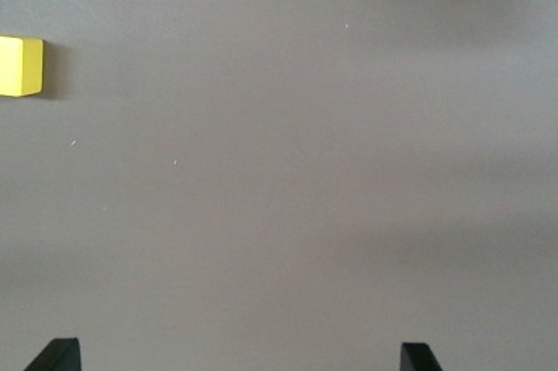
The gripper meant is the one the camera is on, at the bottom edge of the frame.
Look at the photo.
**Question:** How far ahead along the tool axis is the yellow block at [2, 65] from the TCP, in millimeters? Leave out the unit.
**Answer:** 308

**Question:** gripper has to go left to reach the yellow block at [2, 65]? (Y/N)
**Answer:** Y

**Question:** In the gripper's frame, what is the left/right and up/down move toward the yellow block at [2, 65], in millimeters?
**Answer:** left by 222; up by 103

